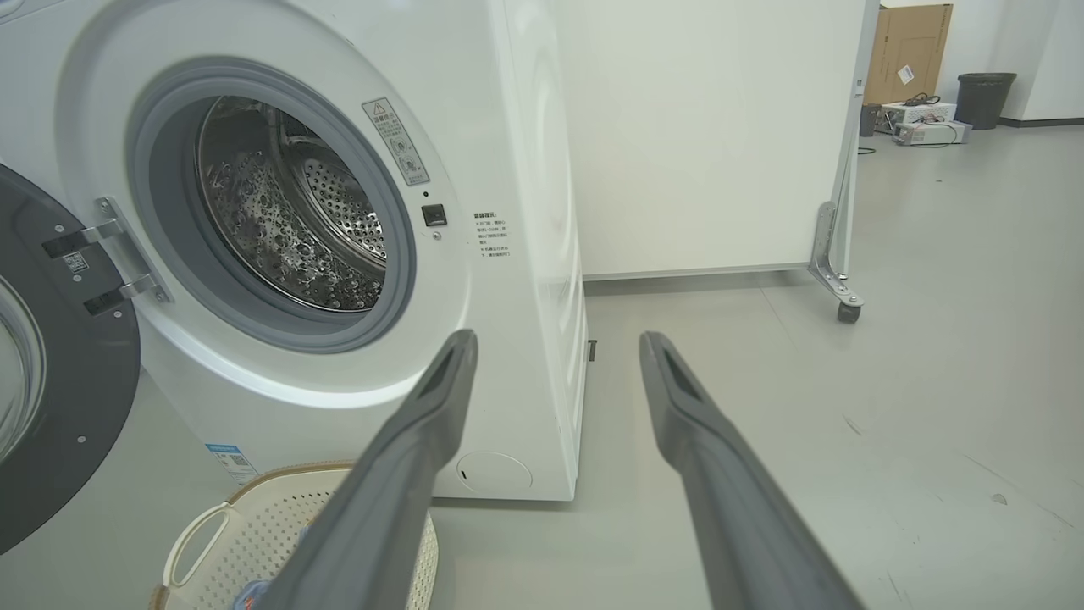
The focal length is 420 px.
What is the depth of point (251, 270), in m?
0.566
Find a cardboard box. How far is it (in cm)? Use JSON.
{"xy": [914, 39], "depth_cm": 213.3}
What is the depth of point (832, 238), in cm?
98.2
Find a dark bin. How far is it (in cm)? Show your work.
Position in the image: (983, 97)
Opposite edges: (981, 129), (987, 73)
Apparent size = sqrt((987 - 981)^2 + (129 - 73)^2) = 56 px
Actual size: about 27.5 cm
Distance from the camera = focal length * actual size / apparent size = 420 * 27.5 / 56 = 206.2 cm
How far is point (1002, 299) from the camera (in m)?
0.884
